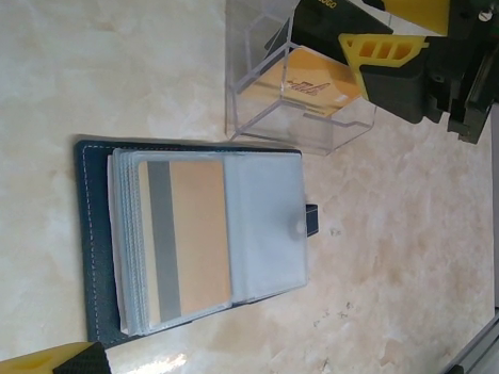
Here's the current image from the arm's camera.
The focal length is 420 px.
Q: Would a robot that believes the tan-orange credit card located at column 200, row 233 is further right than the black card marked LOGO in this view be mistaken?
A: yes
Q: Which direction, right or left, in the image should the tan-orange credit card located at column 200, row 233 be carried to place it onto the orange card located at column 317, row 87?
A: right
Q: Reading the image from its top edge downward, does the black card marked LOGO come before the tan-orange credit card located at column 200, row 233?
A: yes
